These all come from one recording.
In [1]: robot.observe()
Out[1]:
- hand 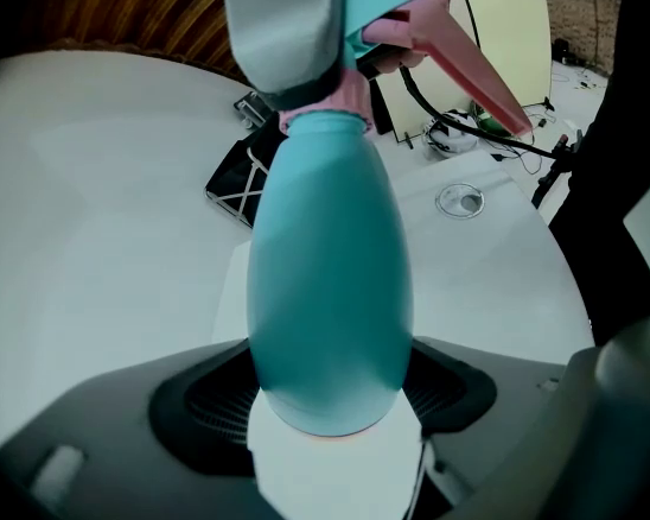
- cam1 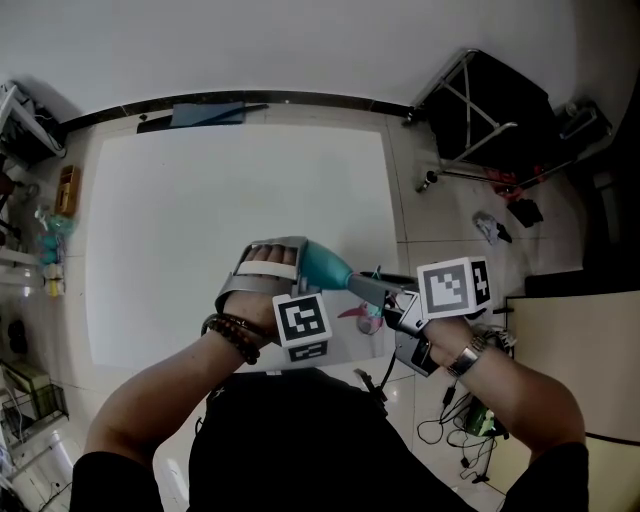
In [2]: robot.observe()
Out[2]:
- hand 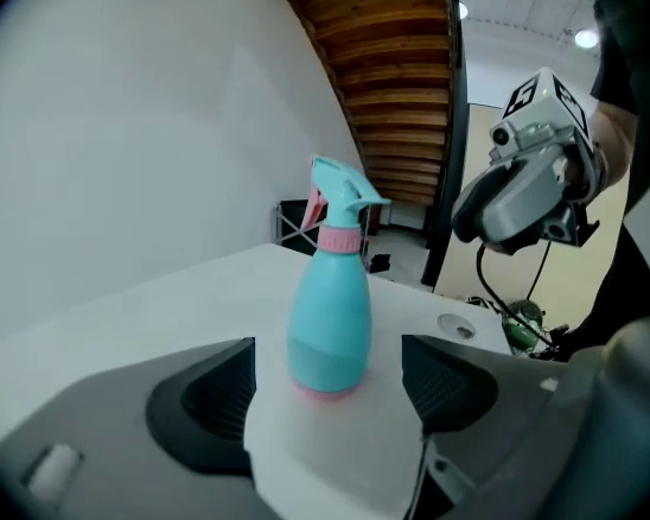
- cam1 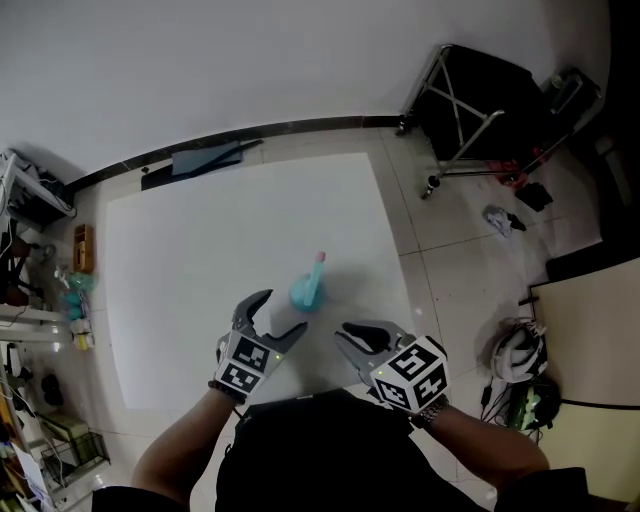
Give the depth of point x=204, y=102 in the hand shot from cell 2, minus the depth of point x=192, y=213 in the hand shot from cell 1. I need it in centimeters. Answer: -33.6 centimeters
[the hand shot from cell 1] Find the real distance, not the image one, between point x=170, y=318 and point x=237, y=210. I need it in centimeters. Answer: 87.3 centimeters
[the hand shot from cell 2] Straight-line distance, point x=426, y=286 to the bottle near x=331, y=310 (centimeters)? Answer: 208.0 centimeters
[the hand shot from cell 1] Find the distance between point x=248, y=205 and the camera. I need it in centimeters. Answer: 123.3 centimeters
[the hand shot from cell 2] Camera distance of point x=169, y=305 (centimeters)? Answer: 23.9 centimeters
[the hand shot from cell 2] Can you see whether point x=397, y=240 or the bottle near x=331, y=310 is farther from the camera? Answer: point x=397, y=240
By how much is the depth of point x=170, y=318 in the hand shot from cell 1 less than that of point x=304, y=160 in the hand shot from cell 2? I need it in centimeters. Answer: 75.0 centimeters
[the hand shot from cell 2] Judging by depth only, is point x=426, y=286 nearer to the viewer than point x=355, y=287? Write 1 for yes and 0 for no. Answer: 0
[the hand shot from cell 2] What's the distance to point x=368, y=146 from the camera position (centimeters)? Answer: 224.8 centimeters
